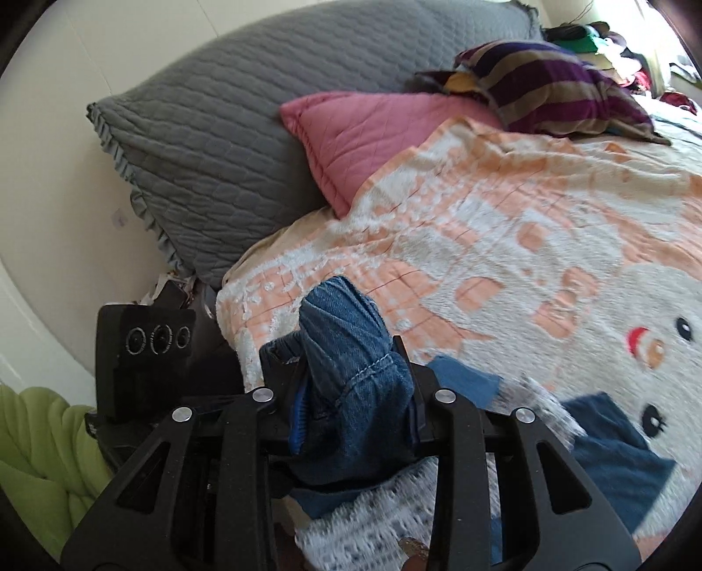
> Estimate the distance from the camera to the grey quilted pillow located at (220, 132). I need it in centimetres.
roughly 50 cm
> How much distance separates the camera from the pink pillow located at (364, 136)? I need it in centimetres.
roughly 50 cm
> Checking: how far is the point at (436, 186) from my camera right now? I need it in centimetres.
roughly 47 cm
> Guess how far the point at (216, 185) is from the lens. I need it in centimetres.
roughly 54 cm
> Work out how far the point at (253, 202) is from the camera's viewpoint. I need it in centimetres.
roughly 58 cm
